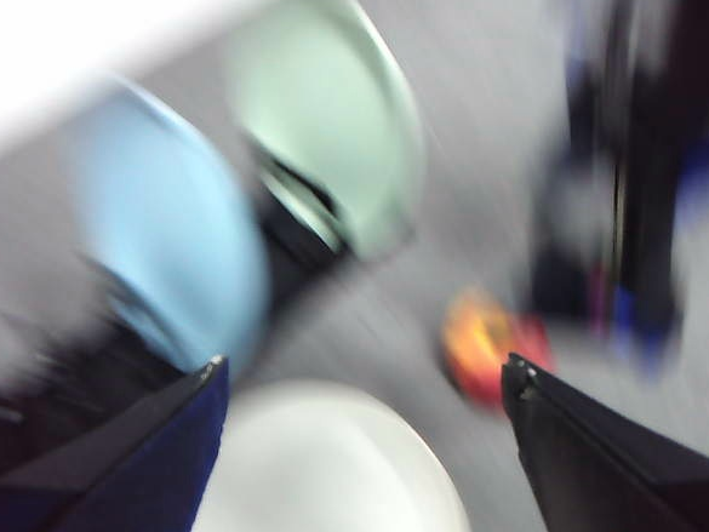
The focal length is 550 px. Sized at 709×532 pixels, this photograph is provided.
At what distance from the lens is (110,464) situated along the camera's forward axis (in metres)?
0.084

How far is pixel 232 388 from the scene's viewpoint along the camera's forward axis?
1.488 ft

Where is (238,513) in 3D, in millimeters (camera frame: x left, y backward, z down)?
(80, -386, 171)

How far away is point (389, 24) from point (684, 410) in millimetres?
603

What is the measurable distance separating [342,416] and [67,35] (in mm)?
596

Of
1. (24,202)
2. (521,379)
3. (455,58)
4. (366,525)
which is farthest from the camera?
(455,58)

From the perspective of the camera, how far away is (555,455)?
10.4cm

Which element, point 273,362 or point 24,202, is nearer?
point 273,362

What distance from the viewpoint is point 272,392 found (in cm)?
44.7

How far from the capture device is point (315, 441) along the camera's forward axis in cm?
40.4

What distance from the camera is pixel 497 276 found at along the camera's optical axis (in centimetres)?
49.0

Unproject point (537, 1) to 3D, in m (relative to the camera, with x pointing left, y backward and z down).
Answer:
(-0.252, -0.753, -0.364)

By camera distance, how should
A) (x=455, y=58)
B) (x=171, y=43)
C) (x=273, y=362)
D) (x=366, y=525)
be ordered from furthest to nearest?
1. (x=171, y=43)
2. (x=455, y=58)
3. (x=273, y=362)
4. (x=366, y=525)

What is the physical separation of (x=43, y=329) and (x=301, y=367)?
0.253 meters

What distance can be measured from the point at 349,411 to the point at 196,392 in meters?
0.306

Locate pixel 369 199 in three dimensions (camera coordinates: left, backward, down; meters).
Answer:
(-0.012, -0.470, -0.057)

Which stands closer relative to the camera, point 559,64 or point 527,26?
point 559,64

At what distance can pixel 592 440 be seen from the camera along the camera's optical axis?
91 mm

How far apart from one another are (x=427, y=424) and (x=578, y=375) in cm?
12.4

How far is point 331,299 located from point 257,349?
8.1 centimetres

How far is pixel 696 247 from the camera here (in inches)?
18.79

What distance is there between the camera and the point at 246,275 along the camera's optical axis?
1.274ft

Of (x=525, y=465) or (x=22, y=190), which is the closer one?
(x=525, y=465)
